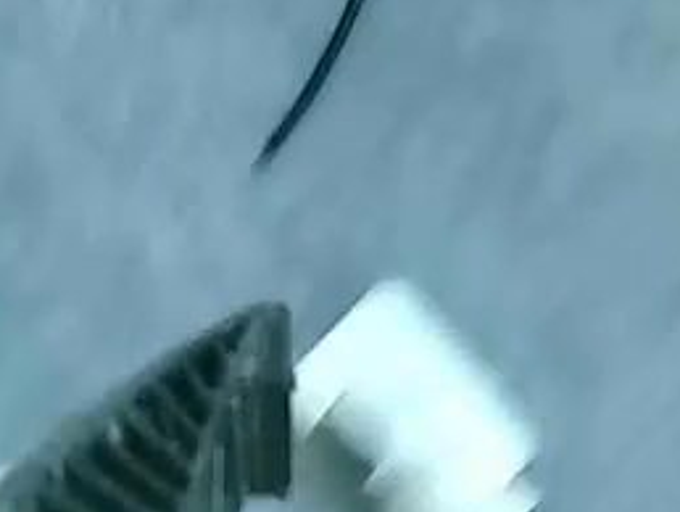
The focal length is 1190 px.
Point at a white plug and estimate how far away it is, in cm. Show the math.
Pixel: (409, 423)
Opposite edges: (364, 481), (488, 367)
Size in pixels = sqrt((488 - 364)^2 + (481 - 367)^2) = 168 px
True size ≈ 3.7 cm
Depth = focal length * true size / size in pixels = 1190 * 3.7 / 168 = 26.2 cm
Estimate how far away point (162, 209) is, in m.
0.276
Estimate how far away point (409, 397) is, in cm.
24.8
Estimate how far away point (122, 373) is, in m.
0.276
